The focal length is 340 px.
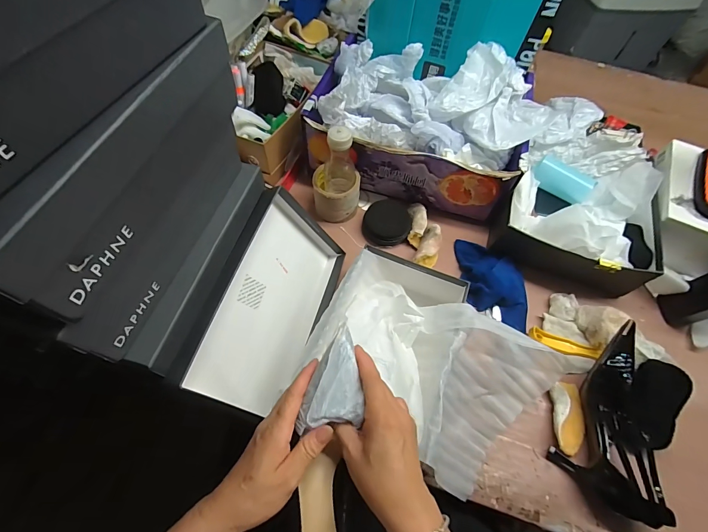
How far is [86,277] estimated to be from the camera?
0.892ft

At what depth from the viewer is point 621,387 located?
0.48 meters

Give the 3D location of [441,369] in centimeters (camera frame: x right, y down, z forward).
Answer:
(11.9, 14.0, 46.2)

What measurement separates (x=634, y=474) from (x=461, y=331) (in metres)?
0.29

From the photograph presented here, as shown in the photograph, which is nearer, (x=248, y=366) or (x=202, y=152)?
(x=202, y=152)

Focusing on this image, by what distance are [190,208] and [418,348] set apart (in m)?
0.37

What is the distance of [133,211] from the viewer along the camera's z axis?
0.30m

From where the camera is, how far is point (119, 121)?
0.861ft

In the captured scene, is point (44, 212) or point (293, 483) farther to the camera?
point (293, 483)

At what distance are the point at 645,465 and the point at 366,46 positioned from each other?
85.4 cm

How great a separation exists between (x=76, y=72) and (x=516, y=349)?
577mm

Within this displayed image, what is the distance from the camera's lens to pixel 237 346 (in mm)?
465

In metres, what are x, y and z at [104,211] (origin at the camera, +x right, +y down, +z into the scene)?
(-0.198, -0.043, 0.271)

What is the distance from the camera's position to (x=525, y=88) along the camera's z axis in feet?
1.98

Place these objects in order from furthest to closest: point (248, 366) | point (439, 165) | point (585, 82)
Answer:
point (585, 82) → point (439, 165) → point (248, 366)

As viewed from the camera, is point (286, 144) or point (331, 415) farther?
point (286, 144)

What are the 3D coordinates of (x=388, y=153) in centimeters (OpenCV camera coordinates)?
(6.2, -19.8, 60.1)

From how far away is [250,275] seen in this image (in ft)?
1.63

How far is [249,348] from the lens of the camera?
48.5 centimetres

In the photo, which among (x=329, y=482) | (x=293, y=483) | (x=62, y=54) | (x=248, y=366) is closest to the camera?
(x=62, y=54)

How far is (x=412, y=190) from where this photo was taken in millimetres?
671

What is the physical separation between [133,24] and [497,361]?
55.0cm

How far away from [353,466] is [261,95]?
0.74m
